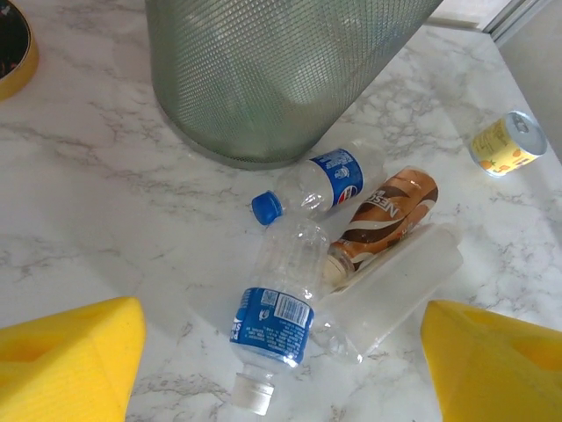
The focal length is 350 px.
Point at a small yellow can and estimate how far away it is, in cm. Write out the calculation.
Location: (505, 145)
Edge pixels: (494, 122), (520, 167)
Size in pixels = sqrt((520 - 494)^2 + (167 - 122)^2) = 52 px
Actual size ≈ 7.3 cm
Distance from the camera = focal length * actual size / size in pixels = 350 * 7.3 / 52 = 49.1 cm
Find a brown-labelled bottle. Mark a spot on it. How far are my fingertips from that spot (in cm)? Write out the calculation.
Where the fingertips would meet: pixel (283, 316), depth ≈ 9.5 cm
Brown-labelled bottle: pixel (386, 215), depth ≈ 34.9 cm
Forward = object depth - fingertip depth = 34.9 - 9.5 = 25.4 cm
Right of the fingertips ≈ 10.8 cm
Down from the fingertips ≈ -2.3 cm
Distance = sqrt(forward^2 + right^2 + down^2) = sqrt(25.4^2 + 10.8^2 + (-2.3)^2) = 27.7 cm
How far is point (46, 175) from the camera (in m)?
0.314
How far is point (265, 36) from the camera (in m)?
0.217
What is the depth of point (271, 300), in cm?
27.3
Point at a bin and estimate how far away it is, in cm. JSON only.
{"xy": [263, 79], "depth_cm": 25.1}
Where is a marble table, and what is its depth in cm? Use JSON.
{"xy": [105, 202], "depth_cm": 32.1}
